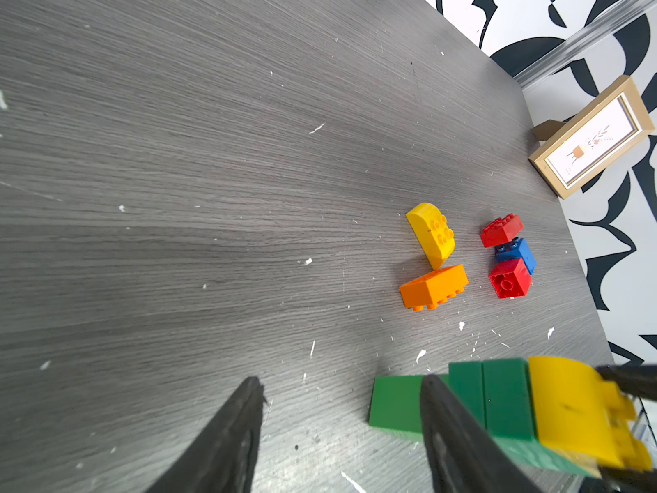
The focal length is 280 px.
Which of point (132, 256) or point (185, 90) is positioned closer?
point (132, 256)

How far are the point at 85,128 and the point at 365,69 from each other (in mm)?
273

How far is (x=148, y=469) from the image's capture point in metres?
0.133

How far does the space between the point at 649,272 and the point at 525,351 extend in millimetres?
471

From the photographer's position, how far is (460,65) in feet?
1.611

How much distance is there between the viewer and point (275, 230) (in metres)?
0.198

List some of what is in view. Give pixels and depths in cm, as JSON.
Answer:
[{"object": "yellow rounded brick", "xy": [433, 234], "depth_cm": 27.1}, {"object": "orange brick", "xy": [433, 286], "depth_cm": 23.0}]

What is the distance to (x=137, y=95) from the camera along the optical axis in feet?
0.554

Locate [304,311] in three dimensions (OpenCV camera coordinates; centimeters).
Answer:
(-1.6, 4.2, 19.5)

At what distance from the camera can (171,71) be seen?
7.27 inches

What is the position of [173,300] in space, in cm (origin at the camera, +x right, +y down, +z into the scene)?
(-8.4, 2.7, 15.4)

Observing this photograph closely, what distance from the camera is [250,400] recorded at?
0.091 meters

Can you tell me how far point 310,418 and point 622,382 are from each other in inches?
6.19

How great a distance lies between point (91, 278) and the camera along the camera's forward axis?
0.451 feet

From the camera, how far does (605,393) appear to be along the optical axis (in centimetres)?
11.0

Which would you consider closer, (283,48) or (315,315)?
(315,315)

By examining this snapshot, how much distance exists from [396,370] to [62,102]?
0.883 feet

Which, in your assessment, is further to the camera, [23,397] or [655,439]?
[655,439]
